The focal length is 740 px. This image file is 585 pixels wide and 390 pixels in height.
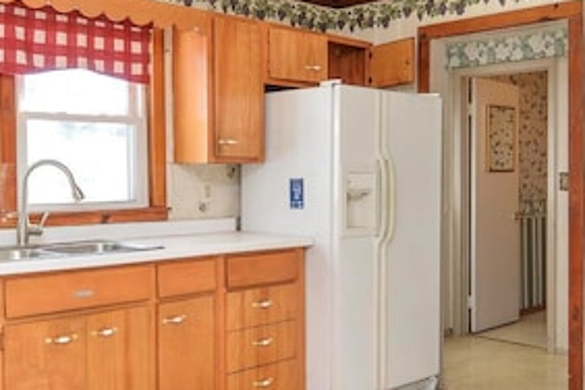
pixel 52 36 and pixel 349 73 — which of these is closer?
pixel 52 36

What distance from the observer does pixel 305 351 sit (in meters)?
3.87

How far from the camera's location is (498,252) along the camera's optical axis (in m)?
5.86

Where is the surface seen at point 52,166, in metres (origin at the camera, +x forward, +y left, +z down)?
(3.56, 1.16, -0.14)

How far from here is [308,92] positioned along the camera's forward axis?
12.6 ft

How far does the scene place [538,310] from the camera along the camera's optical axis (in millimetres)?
6599

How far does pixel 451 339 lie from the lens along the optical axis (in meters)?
5.59

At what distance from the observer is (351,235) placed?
3793 millimetres

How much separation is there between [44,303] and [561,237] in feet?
12.4

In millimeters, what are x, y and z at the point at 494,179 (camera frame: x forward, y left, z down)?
(5788, -1582, -124)

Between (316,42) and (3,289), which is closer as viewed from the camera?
(3,289)

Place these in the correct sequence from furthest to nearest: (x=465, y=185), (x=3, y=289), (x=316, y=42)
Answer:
(x=465, y=185) > (x=316, y=42) > (x=3, y=289)

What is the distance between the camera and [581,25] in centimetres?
370

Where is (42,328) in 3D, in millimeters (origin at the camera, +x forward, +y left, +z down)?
(2831, 963, 515)

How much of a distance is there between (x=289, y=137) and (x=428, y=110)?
0.84m

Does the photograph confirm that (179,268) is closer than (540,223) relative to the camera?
Yes

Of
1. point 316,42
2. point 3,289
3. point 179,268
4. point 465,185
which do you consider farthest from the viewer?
point 465,185

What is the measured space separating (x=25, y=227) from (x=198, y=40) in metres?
1.30

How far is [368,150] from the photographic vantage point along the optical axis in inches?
152

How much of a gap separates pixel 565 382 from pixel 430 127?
1.78m

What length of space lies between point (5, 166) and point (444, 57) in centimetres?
266

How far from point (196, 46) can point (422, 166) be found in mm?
1419

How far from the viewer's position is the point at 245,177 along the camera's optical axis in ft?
13.9
